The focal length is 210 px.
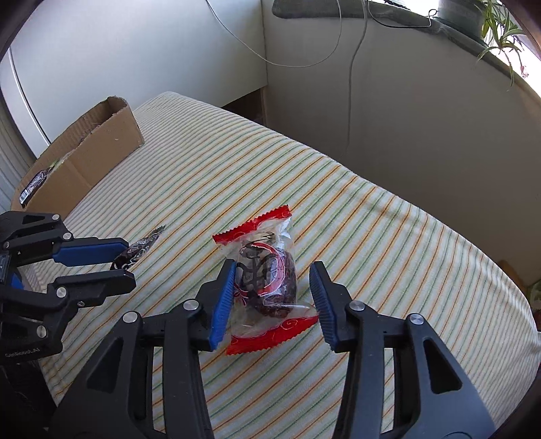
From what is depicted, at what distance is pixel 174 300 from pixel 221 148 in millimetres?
153

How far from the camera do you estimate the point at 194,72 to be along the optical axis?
1.300 ft

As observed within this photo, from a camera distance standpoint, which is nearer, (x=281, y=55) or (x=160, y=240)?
(x=160, y=240)

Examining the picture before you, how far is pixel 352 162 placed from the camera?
1.813 ft

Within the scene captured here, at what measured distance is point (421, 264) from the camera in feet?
0.40

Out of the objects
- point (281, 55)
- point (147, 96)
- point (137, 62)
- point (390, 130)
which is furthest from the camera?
point (281, 55)

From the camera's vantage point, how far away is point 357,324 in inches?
2.55

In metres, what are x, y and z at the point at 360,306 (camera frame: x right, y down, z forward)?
(0.036, 0.038, 0.073)

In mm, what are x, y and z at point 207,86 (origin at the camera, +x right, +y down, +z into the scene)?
(-165, -331, 451)

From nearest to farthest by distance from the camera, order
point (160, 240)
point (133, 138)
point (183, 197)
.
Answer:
1. point (160, 240)
2. point (183, 197)
3. point (133, 138)

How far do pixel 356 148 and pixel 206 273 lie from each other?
0.52 metres

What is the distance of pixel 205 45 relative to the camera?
1.186ft

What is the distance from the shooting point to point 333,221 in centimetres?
15.2

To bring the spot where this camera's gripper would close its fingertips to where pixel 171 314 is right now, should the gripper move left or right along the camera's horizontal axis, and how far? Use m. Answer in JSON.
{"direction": "left", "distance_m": 0.040}

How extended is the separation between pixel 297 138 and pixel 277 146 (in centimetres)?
49.9

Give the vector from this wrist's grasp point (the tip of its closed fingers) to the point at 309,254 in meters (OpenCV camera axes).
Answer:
(0.025, -0.008, 0.009)

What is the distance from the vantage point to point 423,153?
377 millimetres

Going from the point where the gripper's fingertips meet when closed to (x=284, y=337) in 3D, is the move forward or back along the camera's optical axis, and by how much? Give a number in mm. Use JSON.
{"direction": "back", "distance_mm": 40}

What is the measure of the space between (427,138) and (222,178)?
1.463 feet

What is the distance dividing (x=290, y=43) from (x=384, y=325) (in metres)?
0.61

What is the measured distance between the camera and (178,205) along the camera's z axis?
0.17 meters

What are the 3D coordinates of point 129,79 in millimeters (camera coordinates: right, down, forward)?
(-294, -278, 287)

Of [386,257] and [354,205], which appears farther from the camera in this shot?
[354,205]

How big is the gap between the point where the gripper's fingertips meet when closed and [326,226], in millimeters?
52

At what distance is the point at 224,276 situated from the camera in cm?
9.7

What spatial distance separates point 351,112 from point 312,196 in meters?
0.41
